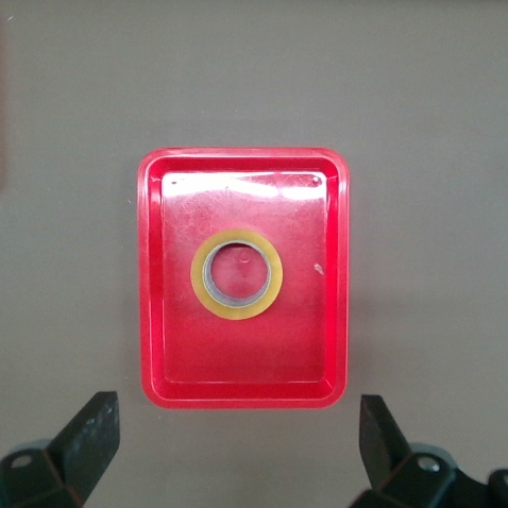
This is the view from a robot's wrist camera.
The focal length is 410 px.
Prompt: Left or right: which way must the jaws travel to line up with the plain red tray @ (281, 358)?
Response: right

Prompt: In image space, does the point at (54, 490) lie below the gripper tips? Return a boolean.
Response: true

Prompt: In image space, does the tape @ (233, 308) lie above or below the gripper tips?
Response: above

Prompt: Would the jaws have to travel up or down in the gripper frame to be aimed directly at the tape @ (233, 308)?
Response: down

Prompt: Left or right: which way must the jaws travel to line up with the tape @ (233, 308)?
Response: left

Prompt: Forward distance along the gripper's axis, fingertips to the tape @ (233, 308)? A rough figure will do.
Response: 34 cm

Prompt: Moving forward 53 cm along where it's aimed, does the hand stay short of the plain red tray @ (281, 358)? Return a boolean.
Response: false

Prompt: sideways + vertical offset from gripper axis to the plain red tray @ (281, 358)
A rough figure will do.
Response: right: 3 cm, down: 13 cm

